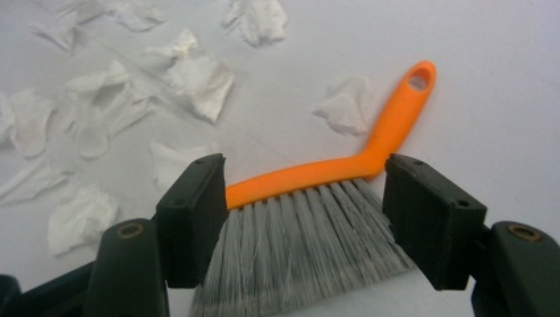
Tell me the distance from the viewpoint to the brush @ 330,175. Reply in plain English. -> The brush @ 330,175 has a depth from the camera of 17.9 centimeters.
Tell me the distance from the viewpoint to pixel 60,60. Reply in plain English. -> Pixel 60,60 has a depth from the camera of 25.1 centimeters.
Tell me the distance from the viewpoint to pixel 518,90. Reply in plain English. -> Pixel 518,90 has a depth from the camera of 22.5 centimeters.
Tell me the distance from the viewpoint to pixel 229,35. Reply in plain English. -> Pixel 229,35 has a depth from the camera of 25.8 centimeters.
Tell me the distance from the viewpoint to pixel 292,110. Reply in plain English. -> Pixel 292,110 has a depth from the camera of 22.2 centimeters.
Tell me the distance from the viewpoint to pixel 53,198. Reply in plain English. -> Pixel 53,198 has a depth from the camera of 19.5 centimeters.
